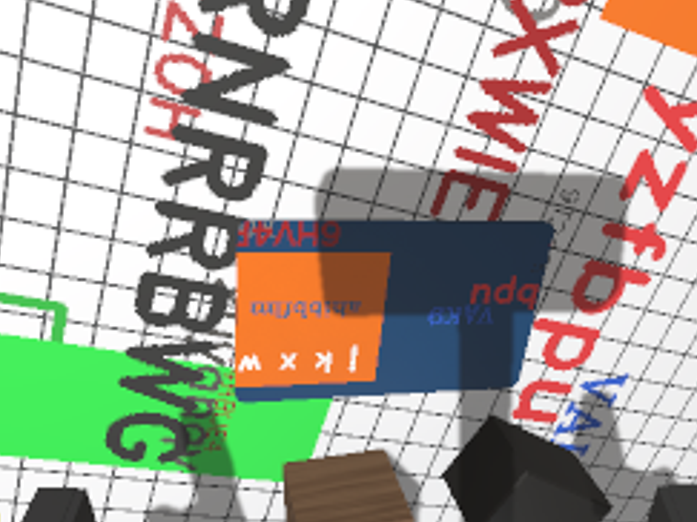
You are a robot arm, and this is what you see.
Q1. I'd like the distance from the camera to the block at pixel <526, 491>. In cm, please.
A1. Seen from the camera, the block at pixel <526, 491> lies at a depth of 22.1 cm.

Q2. Range to the card at pixel <382, 305> in cm?
A2. The depth at the card at pixel <382, 305> is 21.8 cm.

Q3. Please tell me whether point <540, 405> or point <32, 434> is farther from the camera.
A3. When point <540, 405> and point <32, 434> are compared by camera distance, the farther is point <540, 405>.

Q4. What is the Euclidean distance between the block at pixel <526, 491> and the card at pixel <382, 305> in cm?
A4. The real-world distance between the block at pixel <526, 491> and the card at pixel <382, 305> is approximately 6.8 cm.

